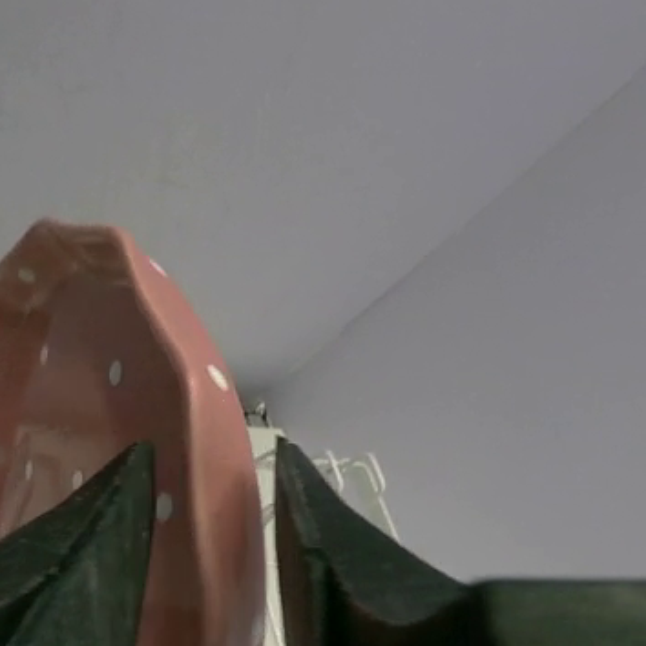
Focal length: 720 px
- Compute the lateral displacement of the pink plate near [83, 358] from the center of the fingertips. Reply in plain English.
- Centering the tool tip on the pink plate calls for a sideways translation of 4.0 centimetres left.
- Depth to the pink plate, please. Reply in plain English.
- The range from the camera to the pink plate is 20.8 centimetres.
